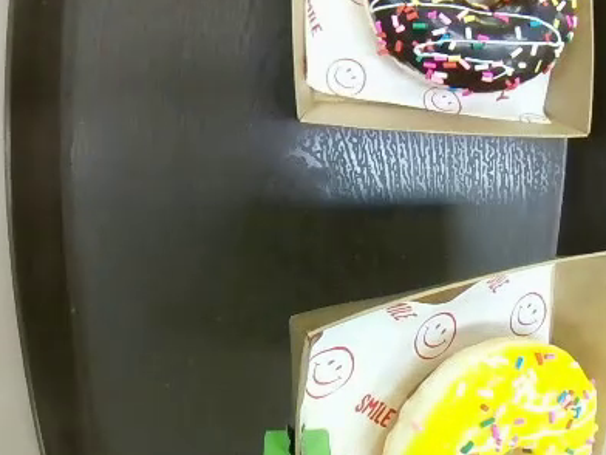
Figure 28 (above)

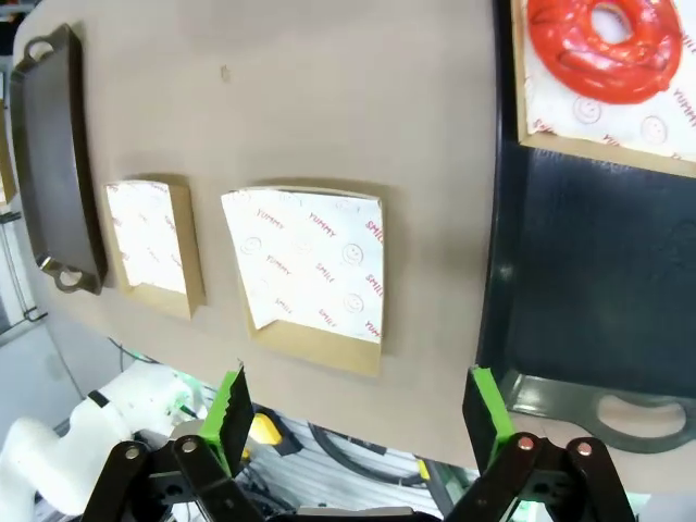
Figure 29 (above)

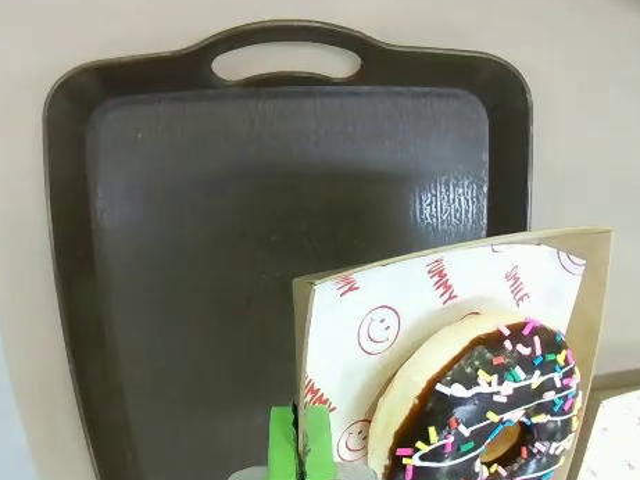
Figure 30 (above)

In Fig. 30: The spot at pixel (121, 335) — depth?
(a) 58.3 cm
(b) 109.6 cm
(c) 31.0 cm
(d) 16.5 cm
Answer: (c) 31.0 cm
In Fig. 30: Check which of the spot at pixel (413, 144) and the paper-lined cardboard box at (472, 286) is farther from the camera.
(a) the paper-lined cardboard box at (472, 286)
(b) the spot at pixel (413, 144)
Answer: (b) the spot at pixel (413, 144)
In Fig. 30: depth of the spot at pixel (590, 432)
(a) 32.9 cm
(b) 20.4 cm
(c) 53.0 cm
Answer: (a) 32.9 cm
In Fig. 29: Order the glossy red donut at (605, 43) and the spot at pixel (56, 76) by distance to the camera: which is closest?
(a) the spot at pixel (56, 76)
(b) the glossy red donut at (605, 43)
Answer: (b) the glossy red donut at (605, 43)
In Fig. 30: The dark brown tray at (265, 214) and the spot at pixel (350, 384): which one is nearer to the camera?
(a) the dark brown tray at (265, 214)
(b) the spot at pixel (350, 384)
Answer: (b) the spot at pixel (350, 384)
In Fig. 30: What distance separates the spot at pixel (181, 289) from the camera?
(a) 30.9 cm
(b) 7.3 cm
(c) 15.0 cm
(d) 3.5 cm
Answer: (a) 30.9 cm
